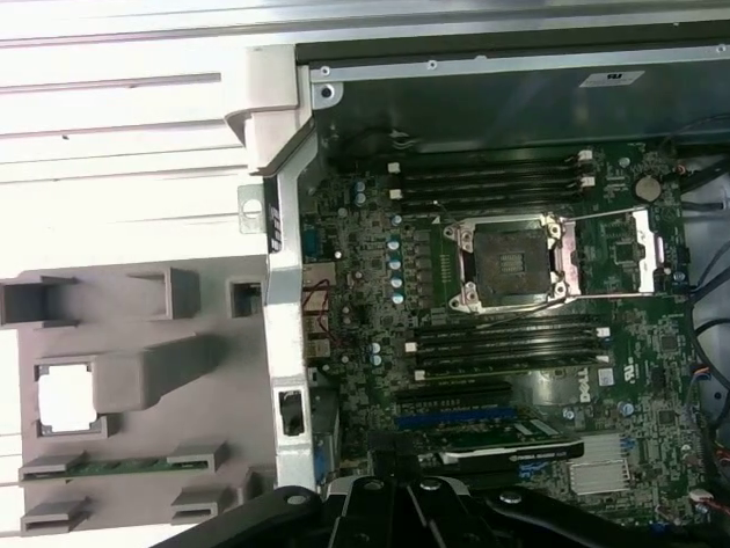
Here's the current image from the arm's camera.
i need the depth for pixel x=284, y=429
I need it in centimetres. 20.3 centimetres
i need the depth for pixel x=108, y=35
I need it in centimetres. 38.3 centimetres
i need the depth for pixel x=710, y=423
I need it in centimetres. 35.9 centimetres
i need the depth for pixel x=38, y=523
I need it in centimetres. 33.8 centimetres
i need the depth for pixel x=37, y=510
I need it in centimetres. 34.3 centimetres
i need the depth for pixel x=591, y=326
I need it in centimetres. 35.3 centimetres
